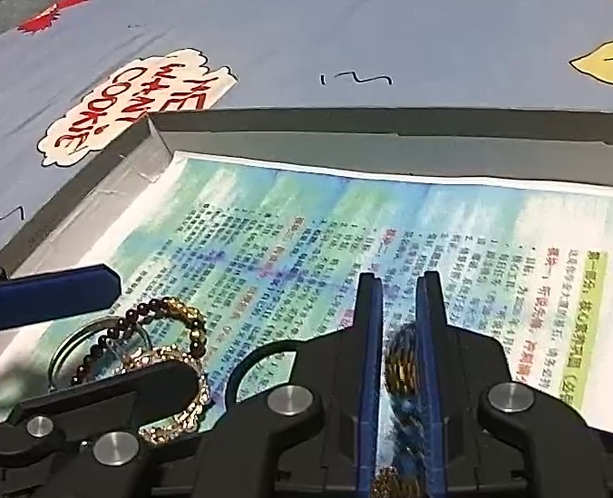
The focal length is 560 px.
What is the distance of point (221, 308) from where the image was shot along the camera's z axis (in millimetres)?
227

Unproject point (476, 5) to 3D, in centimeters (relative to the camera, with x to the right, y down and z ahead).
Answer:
(12.4, -17.9, 37.2)

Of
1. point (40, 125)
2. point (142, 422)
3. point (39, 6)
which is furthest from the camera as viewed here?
point (39, 6)

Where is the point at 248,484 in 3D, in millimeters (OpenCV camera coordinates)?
(-8, 31, 69)

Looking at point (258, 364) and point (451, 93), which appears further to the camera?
point (451, 93)

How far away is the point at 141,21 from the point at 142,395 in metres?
0.526

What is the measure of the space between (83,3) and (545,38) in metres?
0.621

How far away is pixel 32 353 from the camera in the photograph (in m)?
0.239

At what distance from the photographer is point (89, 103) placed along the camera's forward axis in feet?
1.396

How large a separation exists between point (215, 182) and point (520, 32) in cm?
21.6

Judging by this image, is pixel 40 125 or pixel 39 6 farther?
pixel 39 6

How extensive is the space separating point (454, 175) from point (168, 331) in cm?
13.8

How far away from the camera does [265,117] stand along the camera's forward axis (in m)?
0.268

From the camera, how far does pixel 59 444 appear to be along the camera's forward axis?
0.122m

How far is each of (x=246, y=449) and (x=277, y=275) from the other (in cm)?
15.6

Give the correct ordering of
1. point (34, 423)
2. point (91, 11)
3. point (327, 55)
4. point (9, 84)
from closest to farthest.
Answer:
point (34, 423), point (327, 55), point (9, 84), point (91, 11)

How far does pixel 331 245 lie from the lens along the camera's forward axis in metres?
0.233

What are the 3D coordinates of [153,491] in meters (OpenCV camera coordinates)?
(-0.023, 0.035, 0.074)

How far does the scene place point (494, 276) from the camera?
0.629ft

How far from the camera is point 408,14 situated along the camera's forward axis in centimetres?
39.3

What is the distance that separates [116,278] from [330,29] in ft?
0.939

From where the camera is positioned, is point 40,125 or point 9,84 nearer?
point 40,125

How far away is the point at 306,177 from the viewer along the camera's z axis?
271 millimetres
